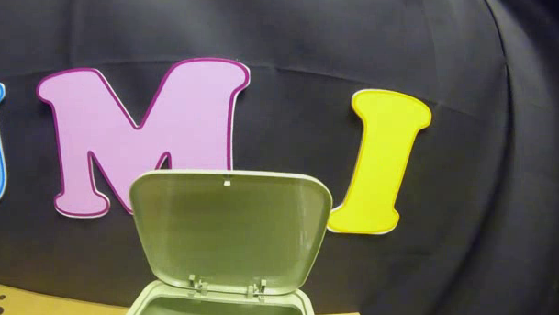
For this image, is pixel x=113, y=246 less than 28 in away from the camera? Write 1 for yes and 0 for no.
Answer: 1
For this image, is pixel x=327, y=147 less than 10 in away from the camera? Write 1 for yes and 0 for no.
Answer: 0
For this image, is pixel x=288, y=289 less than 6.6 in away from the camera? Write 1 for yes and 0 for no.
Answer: 0
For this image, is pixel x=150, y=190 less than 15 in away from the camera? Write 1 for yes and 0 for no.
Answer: 1
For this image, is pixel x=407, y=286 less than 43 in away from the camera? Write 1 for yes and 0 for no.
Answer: 1
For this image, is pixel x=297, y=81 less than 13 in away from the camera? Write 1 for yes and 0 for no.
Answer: 0
